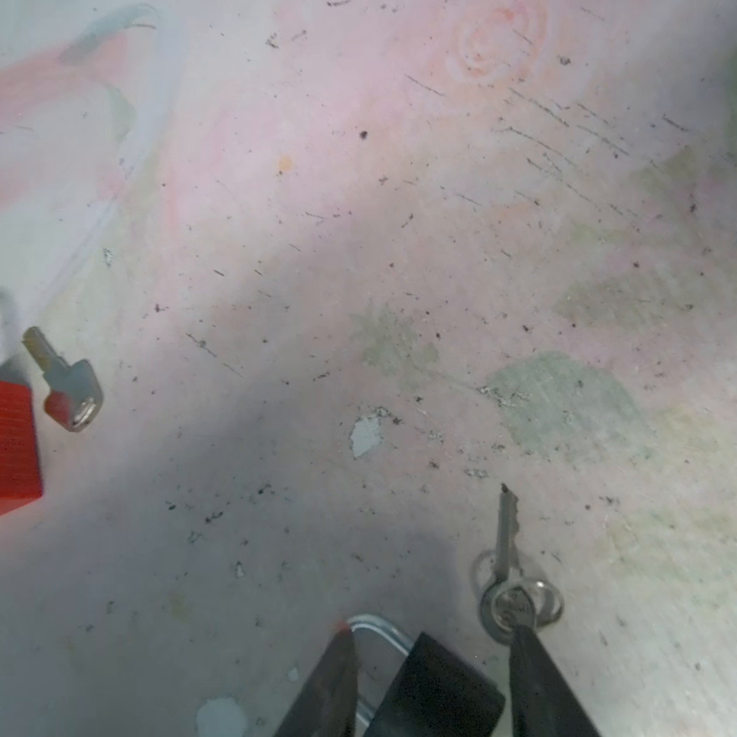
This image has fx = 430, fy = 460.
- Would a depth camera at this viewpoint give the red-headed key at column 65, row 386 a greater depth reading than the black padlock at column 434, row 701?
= yes
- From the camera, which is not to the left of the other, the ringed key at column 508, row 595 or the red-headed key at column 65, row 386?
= the ringed key
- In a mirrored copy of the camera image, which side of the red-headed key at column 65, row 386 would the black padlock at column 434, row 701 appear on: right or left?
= left
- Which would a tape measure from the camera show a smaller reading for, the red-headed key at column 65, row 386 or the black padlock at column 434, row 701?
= the black padlock
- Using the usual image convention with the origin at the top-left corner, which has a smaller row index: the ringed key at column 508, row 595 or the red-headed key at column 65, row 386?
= the red-headed key
